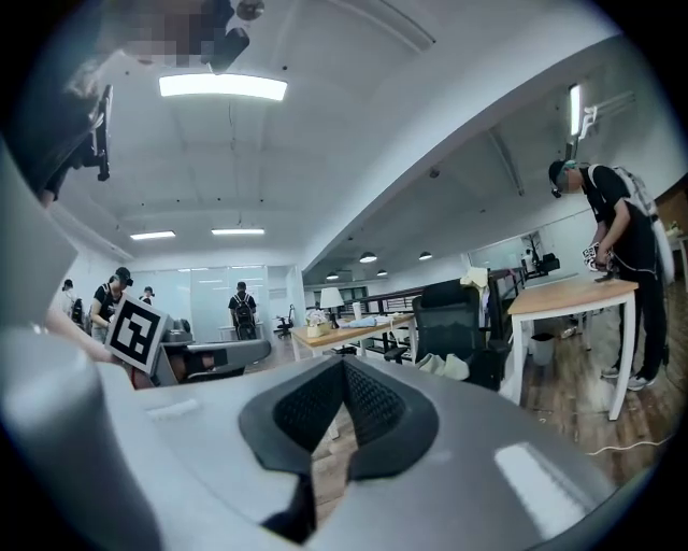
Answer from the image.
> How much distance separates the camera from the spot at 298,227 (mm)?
Around 4899 mm
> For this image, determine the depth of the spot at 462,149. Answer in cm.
Around 229.2 cm
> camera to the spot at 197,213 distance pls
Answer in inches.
Around 127.1 in
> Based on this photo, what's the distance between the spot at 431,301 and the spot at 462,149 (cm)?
Around 342.1 cm
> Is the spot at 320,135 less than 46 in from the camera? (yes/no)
No
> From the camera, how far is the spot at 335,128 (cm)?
Around 217.0 cm
